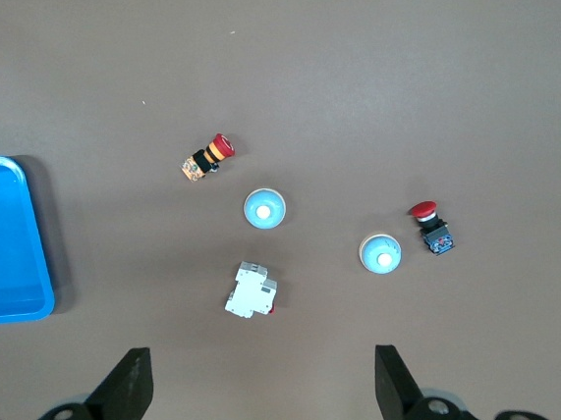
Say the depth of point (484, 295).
about 61.1 centimeters
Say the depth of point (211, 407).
about 66.9 centimeters
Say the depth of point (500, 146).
about 56.5 centimeters
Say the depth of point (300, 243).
about 60.6 centimeters
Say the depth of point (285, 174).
about 58.5 centimeters
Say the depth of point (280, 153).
about 58.0 centimeters
